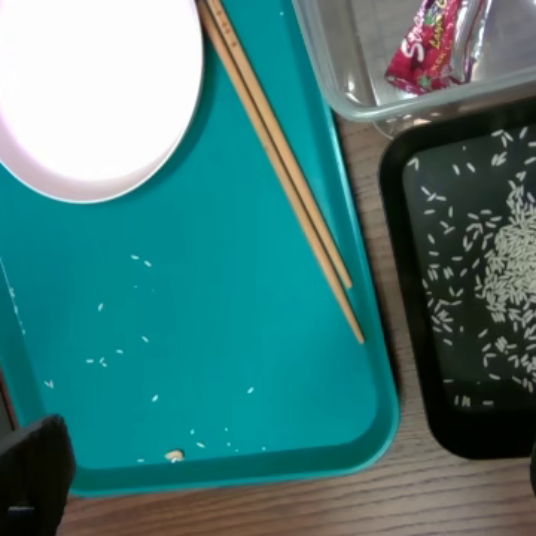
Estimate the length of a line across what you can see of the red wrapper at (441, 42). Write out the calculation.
Real span ~ 3.9 cm
Opposite edges: (411, 27), (475, 59)
Span in the image = sqrt((475 - 411)**2 + (59 - 27)**2) = 72 px
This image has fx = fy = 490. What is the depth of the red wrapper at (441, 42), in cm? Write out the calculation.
Distance = focal length * real span / span in the image = 490 * 3.9 / 72 = 26.5 cm
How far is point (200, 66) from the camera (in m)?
0.303
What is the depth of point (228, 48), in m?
0.303
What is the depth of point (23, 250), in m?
0.374
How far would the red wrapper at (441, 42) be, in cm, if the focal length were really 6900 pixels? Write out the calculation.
Distance = focal length * real span / span in the image = 6900 * 3.9 / 72 = 373.8 cm
